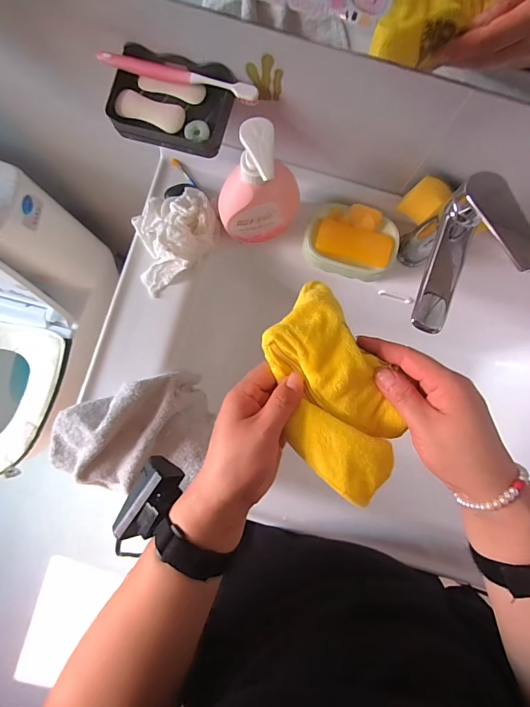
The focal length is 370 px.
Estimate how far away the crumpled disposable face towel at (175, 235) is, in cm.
52.2
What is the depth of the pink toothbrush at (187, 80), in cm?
42.2
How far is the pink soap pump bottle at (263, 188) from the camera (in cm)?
44.3
